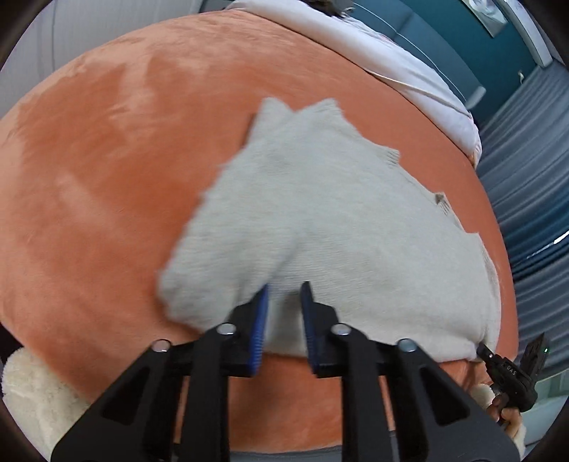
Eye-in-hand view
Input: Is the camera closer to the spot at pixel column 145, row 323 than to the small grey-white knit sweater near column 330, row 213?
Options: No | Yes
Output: Yes
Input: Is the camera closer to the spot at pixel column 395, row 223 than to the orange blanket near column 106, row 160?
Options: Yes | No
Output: No
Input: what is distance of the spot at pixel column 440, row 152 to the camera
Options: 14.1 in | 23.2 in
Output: 23.2 in
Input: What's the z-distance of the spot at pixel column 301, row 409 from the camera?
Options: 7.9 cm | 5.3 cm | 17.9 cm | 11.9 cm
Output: 11.9 cm
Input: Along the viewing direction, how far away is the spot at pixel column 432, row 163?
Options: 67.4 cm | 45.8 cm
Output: 45.8 cm
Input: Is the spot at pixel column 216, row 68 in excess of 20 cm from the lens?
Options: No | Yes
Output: Yes
